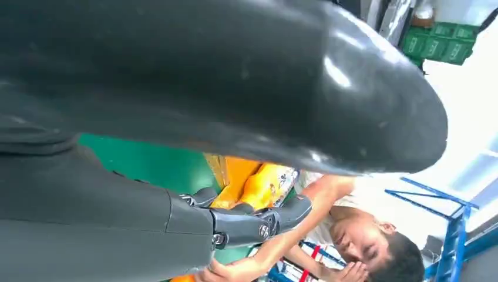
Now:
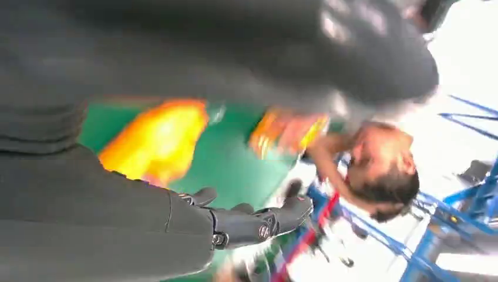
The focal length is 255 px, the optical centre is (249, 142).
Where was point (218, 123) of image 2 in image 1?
hidden
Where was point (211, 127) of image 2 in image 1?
hidden
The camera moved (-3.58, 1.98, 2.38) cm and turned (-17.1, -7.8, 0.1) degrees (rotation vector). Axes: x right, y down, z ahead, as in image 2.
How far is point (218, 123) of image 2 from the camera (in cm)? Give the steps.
In image 1: hidden, so can't triangulate
Depth by eye ≈ 44.4 cm
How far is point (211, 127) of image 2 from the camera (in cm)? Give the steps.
In image 1: hidden, so can't triangulate
Depth by eye ≈ 43.1 cm
